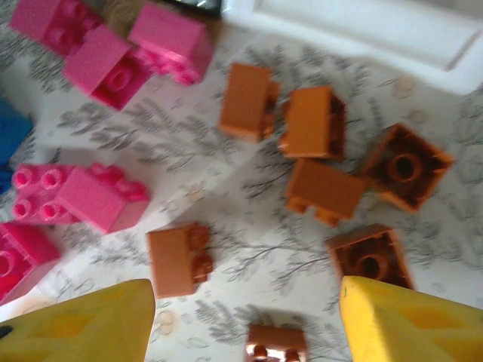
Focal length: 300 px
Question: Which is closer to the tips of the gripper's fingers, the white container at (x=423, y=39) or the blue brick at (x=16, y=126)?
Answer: the white container

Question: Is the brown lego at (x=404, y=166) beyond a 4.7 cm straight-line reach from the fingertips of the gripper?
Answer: yes

